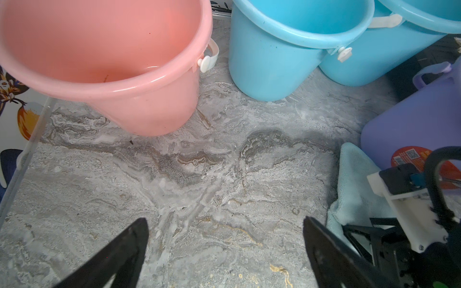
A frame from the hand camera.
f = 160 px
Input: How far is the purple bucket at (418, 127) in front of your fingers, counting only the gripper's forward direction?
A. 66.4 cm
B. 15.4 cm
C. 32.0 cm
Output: B.
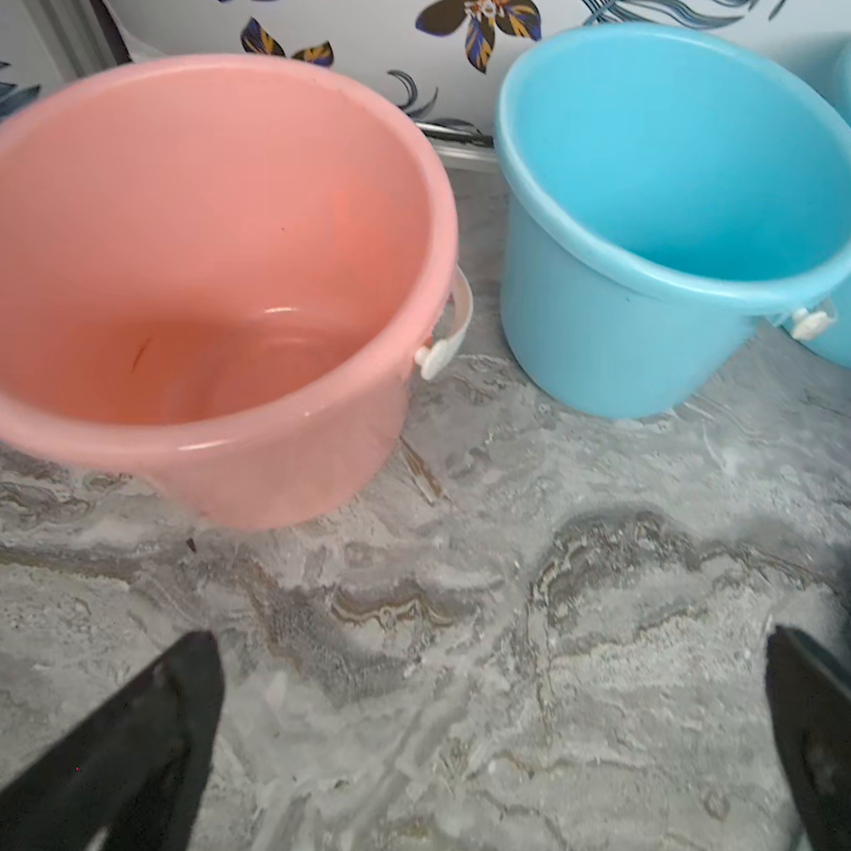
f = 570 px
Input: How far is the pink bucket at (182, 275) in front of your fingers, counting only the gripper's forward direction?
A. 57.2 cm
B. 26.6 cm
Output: B.
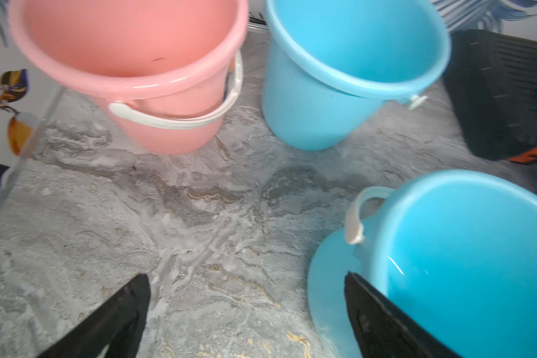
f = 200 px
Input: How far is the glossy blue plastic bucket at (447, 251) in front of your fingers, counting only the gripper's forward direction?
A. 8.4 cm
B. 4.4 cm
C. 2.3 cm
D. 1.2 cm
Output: A.
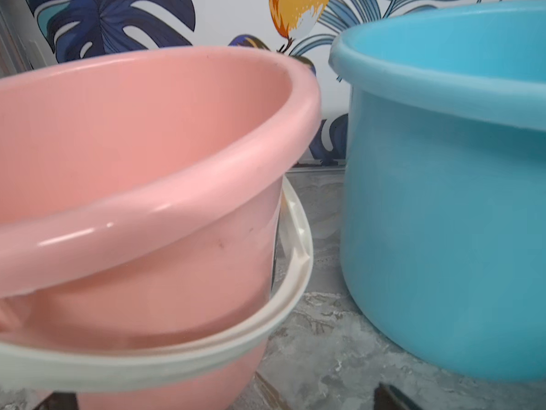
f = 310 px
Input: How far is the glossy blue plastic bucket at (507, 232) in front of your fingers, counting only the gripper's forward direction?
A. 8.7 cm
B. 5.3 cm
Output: B.
